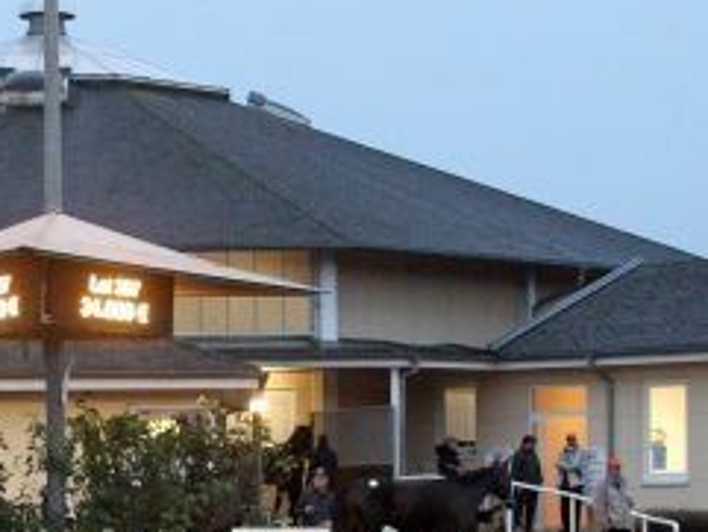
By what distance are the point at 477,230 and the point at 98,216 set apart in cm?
890

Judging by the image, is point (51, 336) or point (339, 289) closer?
point (51, 336)

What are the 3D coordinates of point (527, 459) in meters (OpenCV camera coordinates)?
(2.87, 3.21, 43.19)

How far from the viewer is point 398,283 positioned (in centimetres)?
5198

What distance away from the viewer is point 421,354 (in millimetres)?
49330

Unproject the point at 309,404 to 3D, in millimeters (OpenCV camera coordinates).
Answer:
(-835, 2624, 49547)

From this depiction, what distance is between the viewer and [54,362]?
2325cm

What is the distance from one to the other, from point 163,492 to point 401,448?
27.5m

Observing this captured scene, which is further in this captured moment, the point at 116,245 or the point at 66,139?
the point at 66,139

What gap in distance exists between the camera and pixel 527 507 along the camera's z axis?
4384 cm

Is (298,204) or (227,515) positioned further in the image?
(298,204)

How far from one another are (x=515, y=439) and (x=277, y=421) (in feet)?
16.8

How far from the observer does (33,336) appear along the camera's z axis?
23.1 m

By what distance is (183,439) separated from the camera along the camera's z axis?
75.0ft

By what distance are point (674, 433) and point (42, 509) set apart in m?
25.9

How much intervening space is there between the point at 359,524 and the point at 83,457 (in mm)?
7298

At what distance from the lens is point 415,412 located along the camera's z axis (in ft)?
172

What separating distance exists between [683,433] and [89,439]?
2564 centimetres

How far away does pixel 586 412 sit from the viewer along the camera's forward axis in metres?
49.5

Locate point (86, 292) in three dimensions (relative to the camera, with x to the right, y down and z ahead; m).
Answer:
(-2.37, 0.23, 23.05)

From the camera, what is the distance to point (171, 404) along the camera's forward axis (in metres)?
39.9
